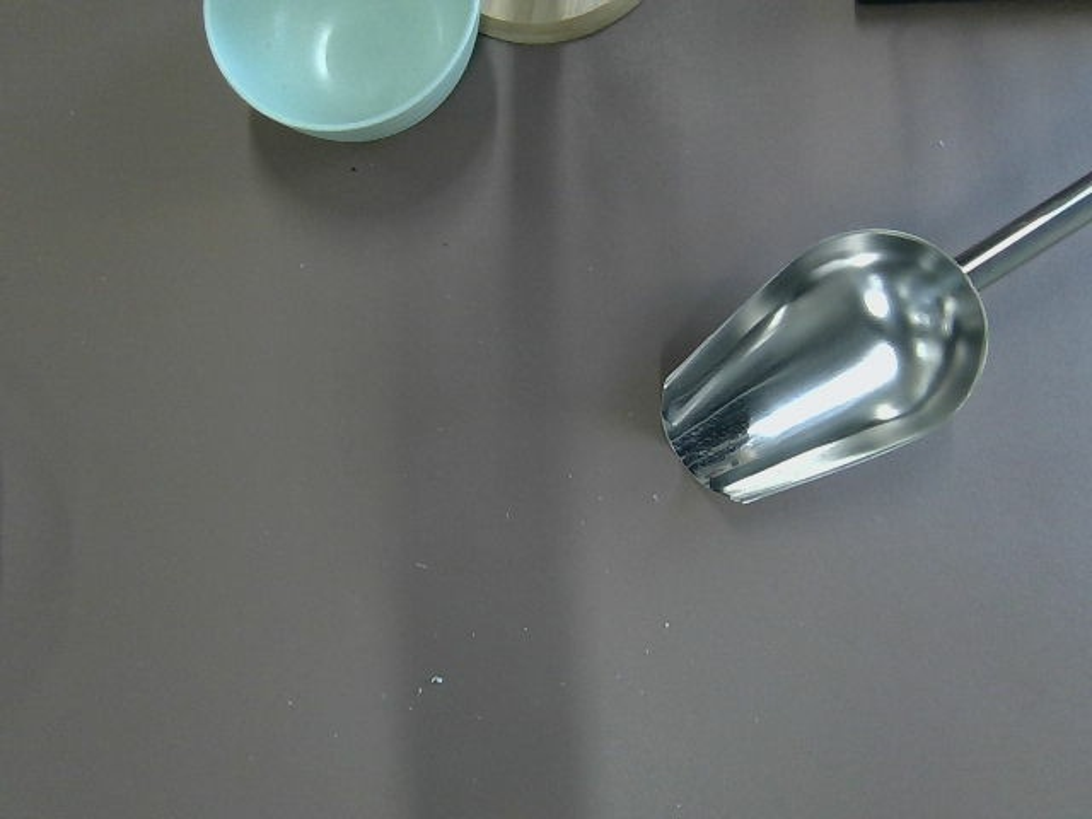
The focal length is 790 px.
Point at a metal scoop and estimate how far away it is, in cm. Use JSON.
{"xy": [859, 348], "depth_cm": 36.3}
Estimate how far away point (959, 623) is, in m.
0.37
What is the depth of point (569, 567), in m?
0.40
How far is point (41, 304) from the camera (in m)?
0.44
